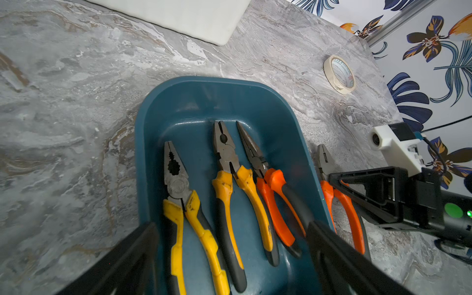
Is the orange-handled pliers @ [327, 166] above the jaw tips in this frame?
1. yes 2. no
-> 1
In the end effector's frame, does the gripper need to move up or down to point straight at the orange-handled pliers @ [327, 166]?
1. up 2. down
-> 2
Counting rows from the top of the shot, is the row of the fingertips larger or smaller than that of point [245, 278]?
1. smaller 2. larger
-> 1
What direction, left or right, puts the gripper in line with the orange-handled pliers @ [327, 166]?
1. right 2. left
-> 1
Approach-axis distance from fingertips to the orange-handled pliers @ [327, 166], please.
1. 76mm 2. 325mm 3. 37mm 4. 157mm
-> 4
